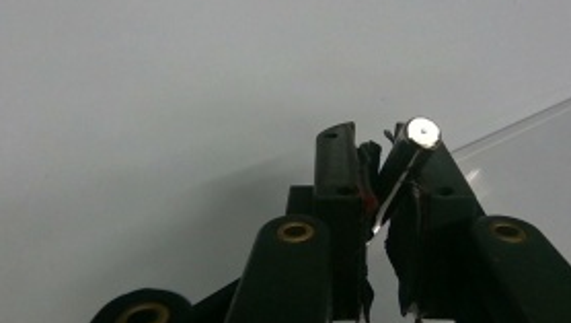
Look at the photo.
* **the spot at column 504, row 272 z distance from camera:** 6.1 cm
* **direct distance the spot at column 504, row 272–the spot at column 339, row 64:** 11.6 cm
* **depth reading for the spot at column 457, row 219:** 7.7 cm
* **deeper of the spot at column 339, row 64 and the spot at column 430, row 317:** the spot at column 339, row 64
